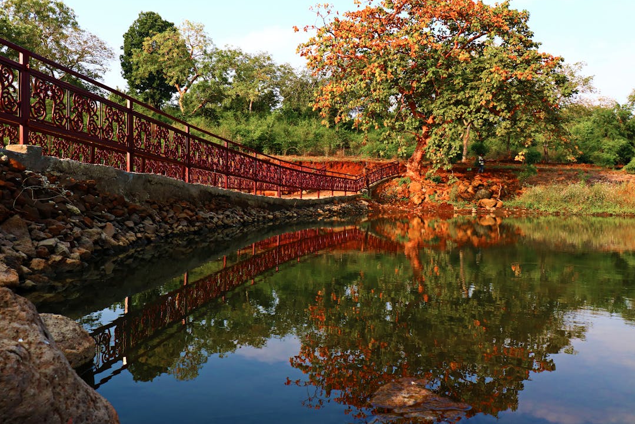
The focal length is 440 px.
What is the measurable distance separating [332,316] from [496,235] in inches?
380

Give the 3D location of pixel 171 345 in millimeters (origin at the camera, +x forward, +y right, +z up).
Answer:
(3762, -1230, -1124)

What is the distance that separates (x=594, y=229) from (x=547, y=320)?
487 inches

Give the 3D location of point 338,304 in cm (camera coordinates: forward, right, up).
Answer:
(510, 24, -106)

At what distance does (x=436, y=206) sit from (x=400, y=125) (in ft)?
17.1

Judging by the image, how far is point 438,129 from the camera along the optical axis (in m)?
23.6

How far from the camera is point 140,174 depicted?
9.83 m

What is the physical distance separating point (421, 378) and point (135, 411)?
187 centimetres

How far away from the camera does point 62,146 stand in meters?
12.4

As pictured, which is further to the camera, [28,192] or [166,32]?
[166,32]

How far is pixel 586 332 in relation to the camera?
4249 millimetres

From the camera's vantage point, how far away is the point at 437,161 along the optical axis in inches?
987

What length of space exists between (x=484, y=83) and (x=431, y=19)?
4511 millimetres

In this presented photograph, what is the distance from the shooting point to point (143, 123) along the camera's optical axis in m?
10.6

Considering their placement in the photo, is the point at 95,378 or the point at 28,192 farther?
the point at 28,192

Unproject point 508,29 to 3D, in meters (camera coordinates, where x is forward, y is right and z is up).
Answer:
(22.21, 9.56, 9.16)

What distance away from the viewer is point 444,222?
17.6m

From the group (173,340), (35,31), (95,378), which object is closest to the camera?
(95,378)

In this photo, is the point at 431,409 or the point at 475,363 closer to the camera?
the point at 431,409

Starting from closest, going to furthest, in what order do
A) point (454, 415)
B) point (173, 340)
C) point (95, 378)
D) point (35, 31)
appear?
point (454, 415)
point (95, 378)
point (173, 340)
point (35, 31)

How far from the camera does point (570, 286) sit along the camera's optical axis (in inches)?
242

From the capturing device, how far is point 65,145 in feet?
39.4

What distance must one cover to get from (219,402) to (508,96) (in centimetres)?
2330
